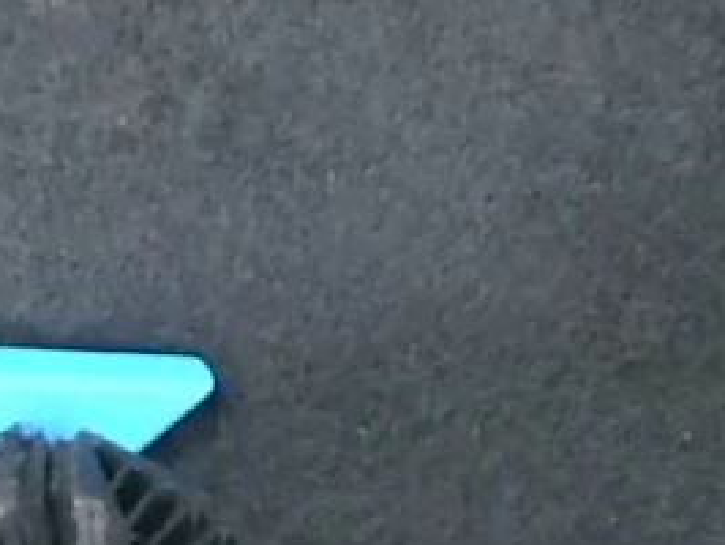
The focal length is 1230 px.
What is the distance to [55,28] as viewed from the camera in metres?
0.124

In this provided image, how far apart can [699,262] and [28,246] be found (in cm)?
7.2

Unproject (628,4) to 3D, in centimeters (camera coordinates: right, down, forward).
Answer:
(2.7, -2.8, 13.6)

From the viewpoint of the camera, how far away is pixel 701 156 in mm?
139

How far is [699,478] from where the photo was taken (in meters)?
0.142

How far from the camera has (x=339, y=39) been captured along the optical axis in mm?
130

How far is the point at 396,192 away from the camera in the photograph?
133 mm

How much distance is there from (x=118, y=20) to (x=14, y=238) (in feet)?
0.082

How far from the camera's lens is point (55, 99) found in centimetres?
12.5

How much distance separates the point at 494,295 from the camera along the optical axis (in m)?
0.136

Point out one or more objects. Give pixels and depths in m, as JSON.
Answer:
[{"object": "light blue triangle", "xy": [23, 407], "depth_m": 0.120}]

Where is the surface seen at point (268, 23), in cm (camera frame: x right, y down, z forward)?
(-1.0, -2.6, 12.9)

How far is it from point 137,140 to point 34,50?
0.046ft

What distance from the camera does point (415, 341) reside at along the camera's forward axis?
0.135 m

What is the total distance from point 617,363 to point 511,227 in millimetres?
19
